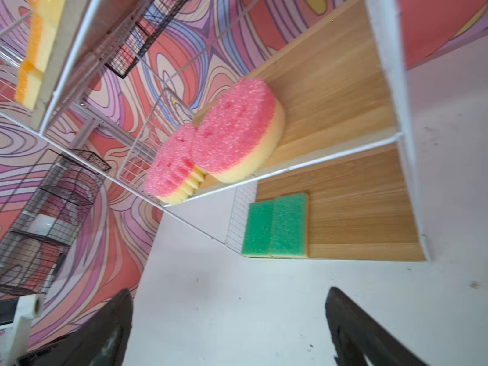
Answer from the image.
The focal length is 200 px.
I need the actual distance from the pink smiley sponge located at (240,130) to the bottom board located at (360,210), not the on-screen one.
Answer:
28.5 cm.
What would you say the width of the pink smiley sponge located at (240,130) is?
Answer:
9.2 cm.
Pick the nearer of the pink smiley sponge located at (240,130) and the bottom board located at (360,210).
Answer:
The pink smiley sponge.
